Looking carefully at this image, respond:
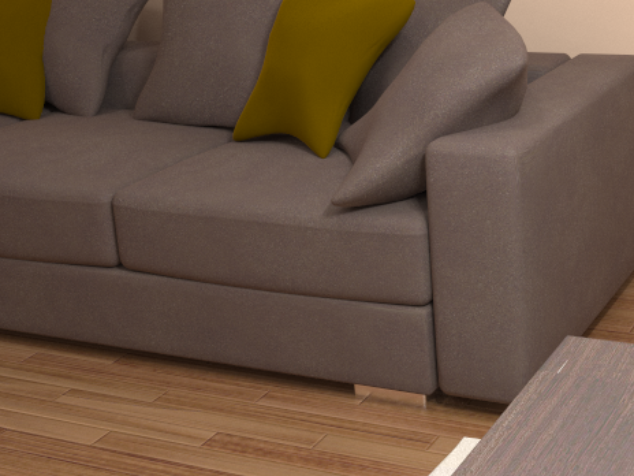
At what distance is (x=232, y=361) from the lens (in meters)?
3.59

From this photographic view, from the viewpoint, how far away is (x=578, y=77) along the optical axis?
366 cm

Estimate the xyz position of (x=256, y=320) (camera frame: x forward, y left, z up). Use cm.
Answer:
(350, 17, -23)

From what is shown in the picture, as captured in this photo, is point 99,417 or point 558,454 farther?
point 99,417

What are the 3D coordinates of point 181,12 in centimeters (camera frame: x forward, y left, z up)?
(432, 48, 80)

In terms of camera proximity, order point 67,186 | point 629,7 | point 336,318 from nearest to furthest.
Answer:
point 336,318 → point 67,186 → point 629,7

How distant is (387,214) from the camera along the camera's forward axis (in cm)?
321

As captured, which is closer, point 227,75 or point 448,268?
point 448,268

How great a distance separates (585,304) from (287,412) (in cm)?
91

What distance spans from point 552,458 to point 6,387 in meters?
2.23

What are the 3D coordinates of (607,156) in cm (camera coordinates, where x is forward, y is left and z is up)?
(358, -87, 24)

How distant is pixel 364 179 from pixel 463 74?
38cm

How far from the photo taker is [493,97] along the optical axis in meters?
3.09

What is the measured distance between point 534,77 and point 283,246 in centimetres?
111

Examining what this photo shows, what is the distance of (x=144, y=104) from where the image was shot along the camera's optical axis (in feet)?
14.6

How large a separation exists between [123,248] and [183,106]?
0.80 meters

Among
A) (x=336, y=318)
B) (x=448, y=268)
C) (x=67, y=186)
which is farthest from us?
(x=67, y=186)

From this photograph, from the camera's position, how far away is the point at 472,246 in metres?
3.07

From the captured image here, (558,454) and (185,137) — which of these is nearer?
(558,454)

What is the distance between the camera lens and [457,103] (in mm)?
3052

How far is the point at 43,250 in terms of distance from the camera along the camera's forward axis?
3823 millimetres

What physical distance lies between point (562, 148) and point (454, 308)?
0.52m

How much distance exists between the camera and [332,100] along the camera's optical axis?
368 centimetres
